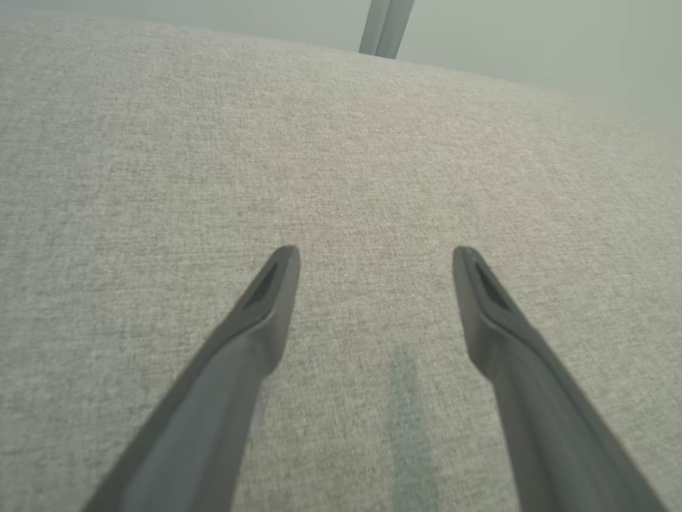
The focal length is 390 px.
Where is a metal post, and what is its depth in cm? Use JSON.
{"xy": [395, 5], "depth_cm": 59.4}
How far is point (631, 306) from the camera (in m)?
0.176
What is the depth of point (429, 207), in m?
0.183
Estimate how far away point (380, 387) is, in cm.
12.0
